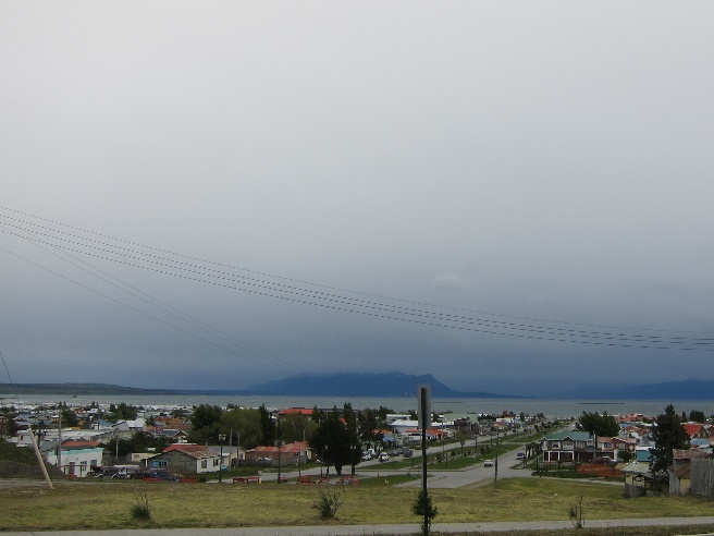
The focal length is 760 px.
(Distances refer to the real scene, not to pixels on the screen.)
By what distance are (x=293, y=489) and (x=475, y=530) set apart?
23.1 meters

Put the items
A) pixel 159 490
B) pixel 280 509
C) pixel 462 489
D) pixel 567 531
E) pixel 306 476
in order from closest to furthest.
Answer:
pixel 567 531
pixel 280 509
pixel 159 490
pixel 462 489
pixel 306 476

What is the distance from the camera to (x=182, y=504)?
30547mm

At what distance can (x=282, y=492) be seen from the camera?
40344mm

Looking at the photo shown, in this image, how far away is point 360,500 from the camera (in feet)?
117

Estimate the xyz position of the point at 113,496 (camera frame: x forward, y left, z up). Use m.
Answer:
(34.56, 11.12, -10.42)

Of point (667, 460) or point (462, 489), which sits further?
point (667, 460)

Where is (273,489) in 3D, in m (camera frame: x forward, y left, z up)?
(43.09, 4.75, -12.62)

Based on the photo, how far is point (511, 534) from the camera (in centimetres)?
2092

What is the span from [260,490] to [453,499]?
1092cm

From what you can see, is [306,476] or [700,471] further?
[306,476]

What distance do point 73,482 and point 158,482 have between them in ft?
23.3

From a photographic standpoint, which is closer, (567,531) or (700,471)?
(567,531)

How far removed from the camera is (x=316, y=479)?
71.2 m

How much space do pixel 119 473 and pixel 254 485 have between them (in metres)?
30.7

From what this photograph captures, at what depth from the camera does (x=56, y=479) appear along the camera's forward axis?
56469 millimetres

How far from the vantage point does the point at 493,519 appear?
26578mm

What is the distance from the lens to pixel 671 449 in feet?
225

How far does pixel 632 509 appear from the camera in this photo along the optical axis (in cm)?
3253

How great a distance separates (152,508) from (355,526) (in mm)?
9670

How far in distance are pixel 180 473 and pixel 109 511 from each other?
2133 inches

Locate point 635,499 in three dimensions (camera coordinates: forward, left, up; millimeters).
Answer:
(40594, -14931, -12418)

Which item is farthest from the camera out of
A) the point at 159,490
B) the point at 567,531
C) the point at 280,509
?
the point at 159,490
